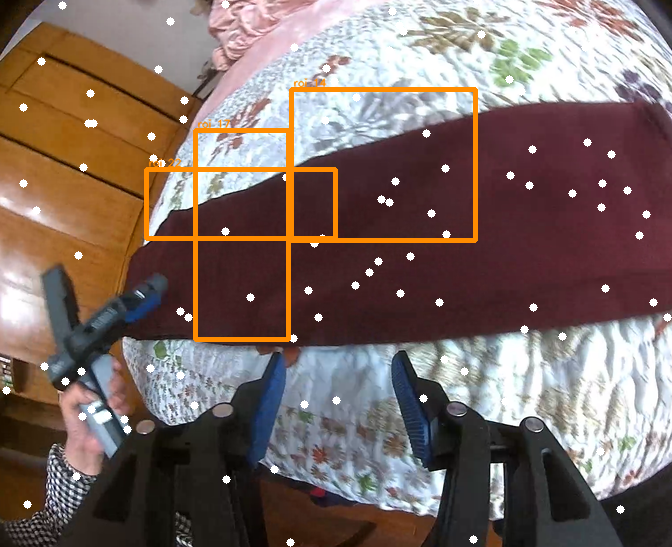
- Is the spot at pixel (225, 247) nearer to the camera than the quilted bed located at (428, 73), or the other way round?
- The quilted bed located at (428, 73)
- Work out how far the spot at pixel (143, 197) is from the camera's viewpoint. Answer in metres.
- 1.459 metres
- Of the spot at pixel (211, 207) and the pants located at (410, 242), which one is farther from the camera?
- The spot at pixel (211, 207)
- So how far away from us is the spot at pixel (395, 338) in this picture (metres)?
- 0.146 metres
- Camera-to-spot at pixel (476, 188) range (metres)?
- 0.140 metres
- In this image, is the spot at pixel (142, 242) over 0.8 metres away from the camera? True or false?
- True
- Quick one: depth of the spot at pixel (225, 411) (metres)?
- 0.073 metres
